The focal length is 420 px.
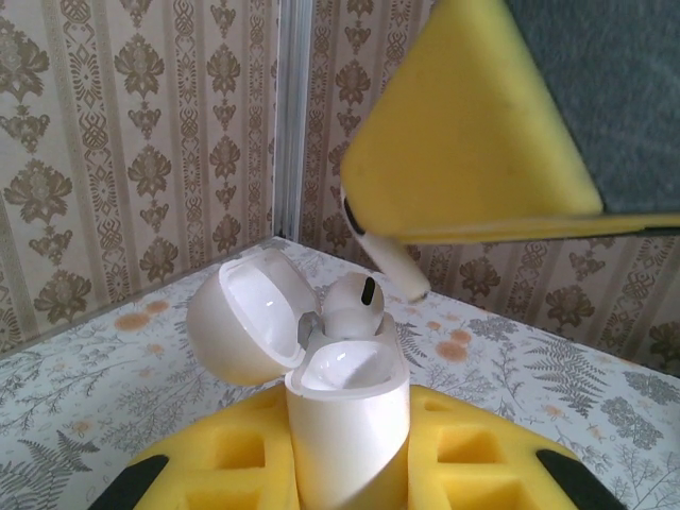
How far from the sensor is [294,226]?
85.4cm

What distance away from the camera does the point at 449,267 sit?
0.716 m

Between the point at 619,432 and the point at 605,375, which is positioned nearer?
the point at 619,432

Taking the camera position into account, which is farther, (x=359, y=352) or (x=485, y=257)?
(x=485, y=257)

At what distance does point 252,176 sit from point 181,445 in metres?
0.731

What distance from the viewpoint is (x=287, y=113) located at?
759mm

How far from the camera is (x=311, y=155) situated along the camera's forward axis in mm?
792

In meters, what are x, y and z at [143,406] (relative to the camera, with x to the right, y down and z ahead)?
(-0.197, 0.149, 0.405)

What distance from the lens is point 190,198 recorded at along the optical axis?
65.1 centimetres

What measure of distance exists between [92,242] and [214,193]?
0.210 meters

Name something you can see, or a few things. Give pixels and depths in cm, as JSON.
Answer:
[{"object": "lid", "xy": [250, 324], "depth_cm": 6.2}, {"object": "white charging case", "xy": [345, 425], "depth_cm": 6.0}]

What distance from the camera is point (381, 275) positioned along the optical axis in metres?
0.703

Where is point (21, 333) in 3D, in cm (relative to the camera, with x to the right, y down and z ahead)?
(-38.4, 9.2, 48.8)

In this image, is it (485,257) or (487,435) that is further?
(485,257)

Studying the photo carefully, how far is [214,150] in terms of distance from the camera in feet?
2.176

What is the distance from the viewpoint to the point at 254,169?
760 mm

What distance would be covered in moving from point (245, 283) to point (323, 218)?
759mm

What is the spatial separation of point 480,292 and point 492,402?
26.9 cm
